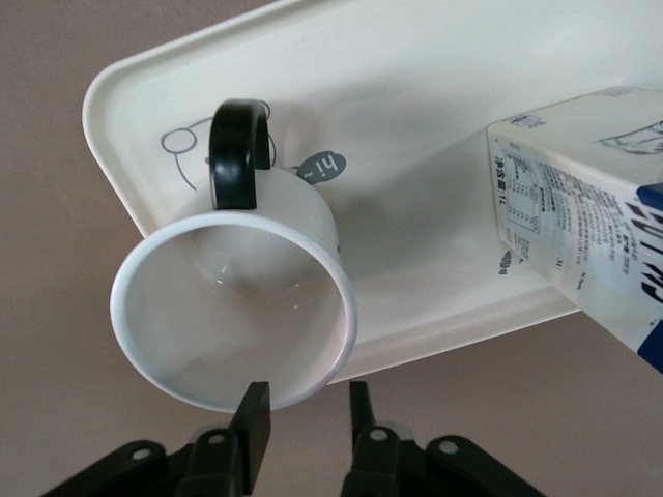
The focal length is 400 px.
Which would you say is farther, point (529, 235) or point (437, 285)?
point (437, 285)

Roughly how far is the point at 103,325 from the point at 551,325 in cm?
30.3

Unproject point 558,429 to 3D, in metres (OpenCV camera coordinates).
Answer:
(0.185, 0.146, 0.328)

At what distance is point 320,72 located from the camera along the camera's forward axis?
0.199 m

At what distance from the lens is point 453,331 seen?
274 mm

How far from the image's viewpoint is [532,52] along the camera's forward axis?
0.200 metres

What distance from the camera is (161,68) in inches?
7.60

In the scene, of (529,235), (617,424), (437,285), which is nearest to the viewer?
(529,235)

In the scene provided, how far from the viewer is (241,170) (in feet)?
0.464

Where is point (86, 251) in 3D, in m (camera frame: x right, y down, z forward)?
(-0.146, -0.001, 0.234)

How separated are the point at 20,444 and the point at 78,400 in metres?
0.067

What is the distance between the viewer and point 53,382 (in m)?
0.275

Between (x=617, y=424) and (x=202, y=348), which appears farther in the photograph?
(x=617, y=424)

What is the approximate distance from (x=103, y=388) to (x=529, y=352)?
306 mm

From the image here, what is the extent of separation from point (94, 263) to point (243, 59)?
148mm

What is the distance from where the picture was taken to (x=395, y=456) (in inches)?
4.23

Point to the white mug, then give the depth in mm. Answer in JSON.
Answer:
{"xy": [241, 300], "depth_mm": 230}

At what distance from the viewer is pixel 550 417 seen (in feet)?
1.056
